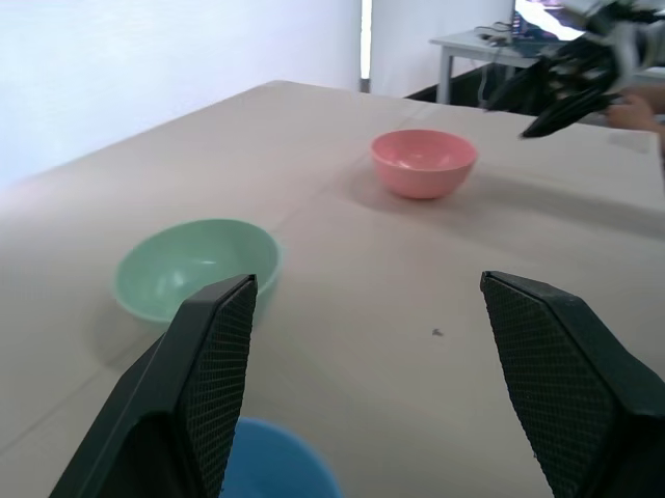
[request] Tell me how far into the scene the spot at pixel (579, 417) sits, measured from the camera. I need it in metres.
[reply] roughly 0.065 metres
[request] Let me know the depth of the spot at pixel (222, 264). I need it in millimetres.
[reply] roughly 396 millimetres
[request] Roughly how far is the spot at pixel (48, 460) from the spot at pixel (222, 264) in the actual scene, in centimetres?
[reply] roughly 19.9 centimetres
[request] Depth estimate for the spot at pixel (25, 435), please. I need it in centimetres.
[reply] roughly 27.4 centimetres
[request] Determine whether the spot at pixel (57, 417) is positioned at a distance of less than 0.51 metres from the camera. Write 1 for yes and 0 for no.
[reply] 1
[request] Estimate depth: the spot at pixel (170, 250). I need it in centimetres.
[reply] roughly 38.3 centimetres
